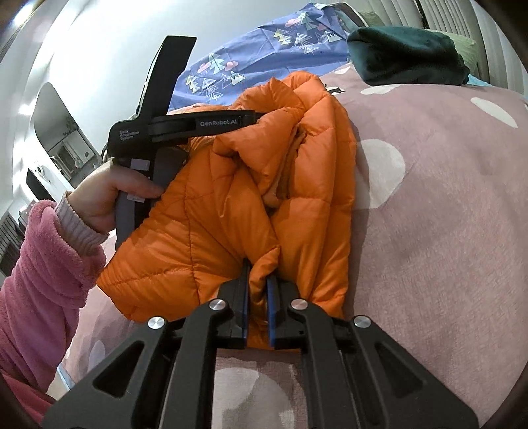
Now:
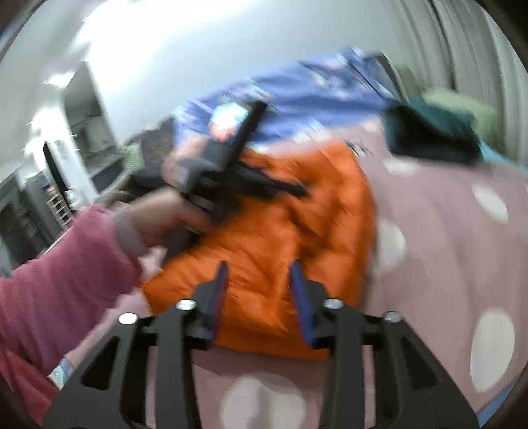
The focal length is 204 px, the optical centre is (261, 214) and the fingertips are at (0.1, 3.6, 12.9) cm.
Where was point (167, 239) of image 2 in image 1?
[113, 217]
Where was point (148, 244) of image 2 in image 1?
[96, 227]
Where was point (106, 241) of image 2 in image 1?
[47, 232]
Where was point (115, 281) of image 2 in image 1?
[69, 275]
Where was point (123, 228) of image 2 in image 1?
[64, 214]
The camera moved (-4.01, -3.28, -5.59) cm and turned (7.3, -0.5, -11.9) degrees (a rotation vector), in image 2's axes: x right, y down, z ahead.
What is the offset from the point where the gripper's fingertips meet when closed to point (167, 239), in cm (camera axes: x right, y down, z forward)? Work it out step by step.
Same point in image 1: (113, 217)
Lens distortion: too large to triangulate
Depth by eye ≈ 20.7 cm
Right of the camera ≈ -10.4 cm
Down from the camera ≈ 2.7 cm
Offset = (right, down, depth) - fingertips = (-10.4, 2.7, 20.7) - (0.1, 3.6, 12.9) = (-10.5, -0.9, 7.8) cm
Between the fingers? no
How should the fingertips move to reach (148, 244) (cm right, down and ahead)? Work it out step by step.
Same point in image 1: (96, 227)
Lens distortion: too large to triangulate
Depth by eye ≈ 19.5 cm
Right of the camera ≈ -12.2 cm
Down from the camera ≈ 3.3 cm
Offset = (right, down, depth) - fingertips = (-12.2, 3.3, 19.5) - (0.1, 3.6, 12.9) = (-12.3, -0.3, 6.6) cm
Between the fingers? no
